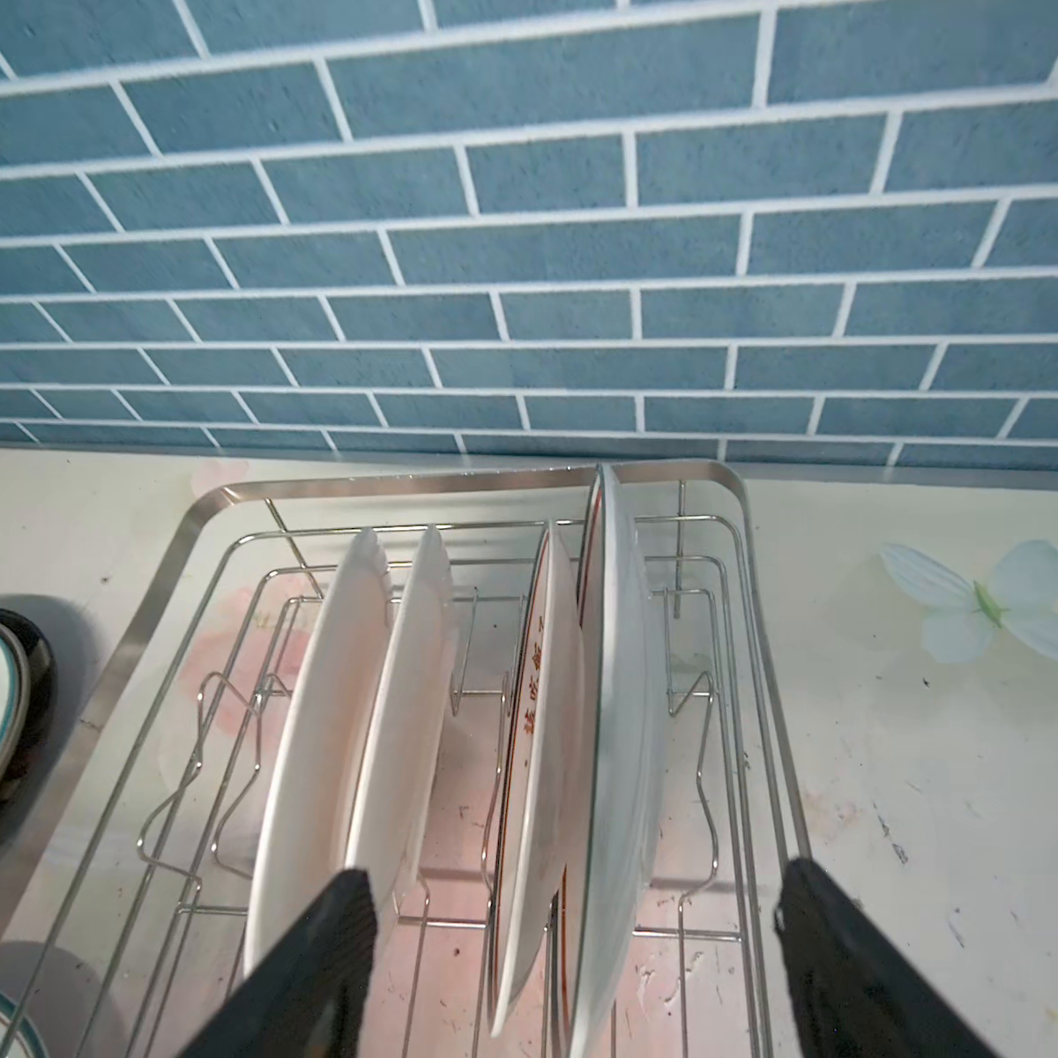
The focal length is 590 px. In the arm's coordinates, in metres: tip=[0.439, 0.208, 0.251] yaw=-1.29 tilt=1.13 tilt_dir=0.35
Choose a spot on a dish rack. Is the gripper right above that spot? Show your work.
Dish rack: at (144, 923)
Going straight down, the gripper lands at: (631, 994)
Gap right in the image ≈ -0.268 m
Gap up in the image ≈ 0.035 m
Image right, in the arm's axes = (cos(yaw), sin(yaw)) = (cos(-1.29), sin(-1.29)) = (0.277, -0.961)
Image up, in the arm's axes = (-sin(yaw), cos(yaw)) = (0.961, 0.277)
Move = gap right × image right + gap up × image up = -0.268 × (0.277, -0.961) + 0.035 × (0.961, 0.277) = (-0.041, 0.267) m
Goal = tip + move = (0.439, 0.208) + (-0.041, 0.267) = (0.398, 0.475) m
Length of the move = √((-0.041)² + 0.267²) = 0.270 m
Lined up (within 0.02 m)? 0.270 ≥ 0.02, so no
